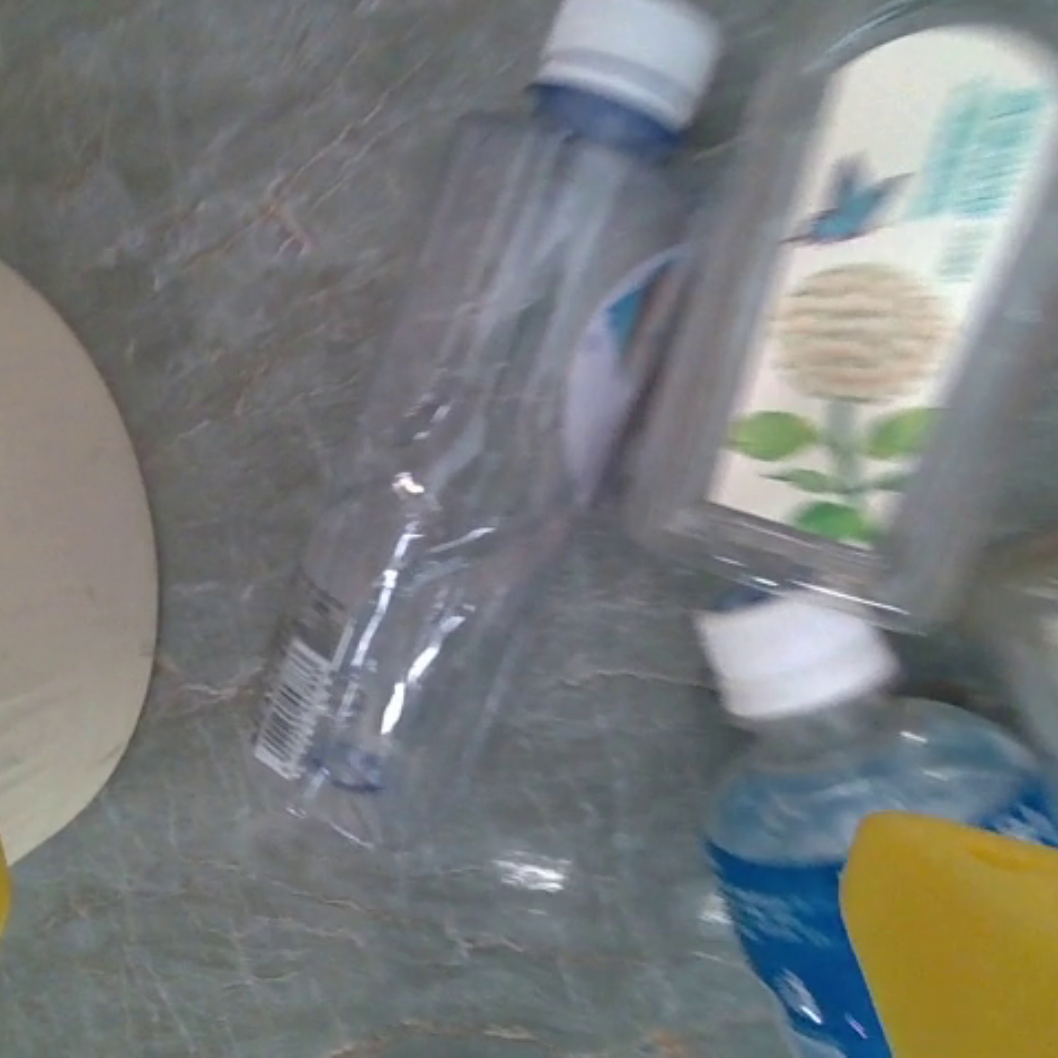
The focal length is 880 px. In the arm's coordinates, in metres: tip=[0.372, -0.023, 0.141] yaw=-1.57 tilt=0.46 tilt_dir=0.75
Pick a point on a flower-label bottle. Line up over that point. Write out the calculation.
Flower-label bottle: at (866, 327)
Where the gripper would land: (597, 604)
Error right in the image: about 0.050 m
Error up in the image: about 0.059 m
Image right, in the arm's axes = (cos(yaw), sin(yaw)) = (cos(-1.57), sin(-1.57)) = (0.001, -1.000)
Image up, in the arm's axes = (-sin(yaw), cos(yaw)) = (1.000, 0.001)
Move = error right * image right + error up * image up = 0.050 * (0.001, -1.000) + 0.059 * (1.000, 0.001) = (0.059, -0.050) m
New position = tip + move = (0.372, -0.023) + (0.059, -0.050) = (0.431, -0.073) m
Distance to move = sqrt(0.059^2 + (-0.050)^2) = 0.077 m
Lined up already (within 0.02 m)? 0.077 >= 0.02, so no
